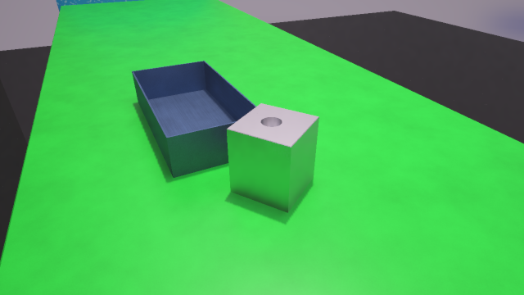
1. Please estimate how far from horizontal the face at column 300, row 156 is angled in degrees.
About 90 deg
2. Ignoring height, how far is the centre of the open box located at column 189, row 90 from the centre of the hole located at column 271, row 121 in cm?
About 16.6 cm
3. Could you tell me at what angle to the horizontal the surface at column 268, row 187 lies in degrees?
About 90 deg
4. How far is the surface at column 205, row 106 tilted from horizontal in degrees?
About 0 deg
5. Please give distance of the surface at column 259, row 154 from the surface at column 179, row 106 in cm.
About 25.1 cm
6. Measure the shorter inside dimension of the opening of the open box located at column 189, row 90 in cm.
About 10.7 cm
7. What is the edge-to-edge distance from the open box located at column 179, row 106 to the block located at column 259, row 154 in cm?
About 1.3 cm
